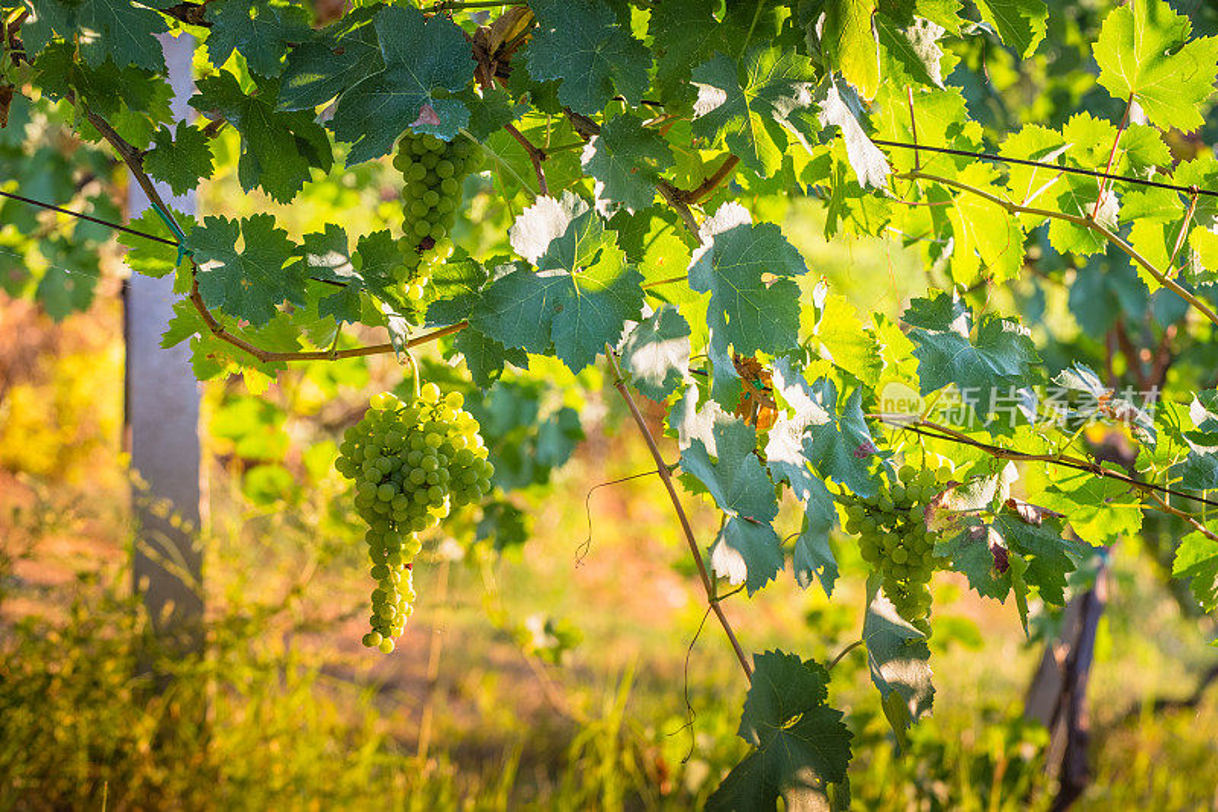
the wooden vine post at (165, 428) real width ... 0.09 metres
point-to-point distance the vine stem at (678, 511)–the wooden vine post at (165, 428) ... 1.04 metres
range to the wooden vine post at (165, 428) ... 1.70 metres
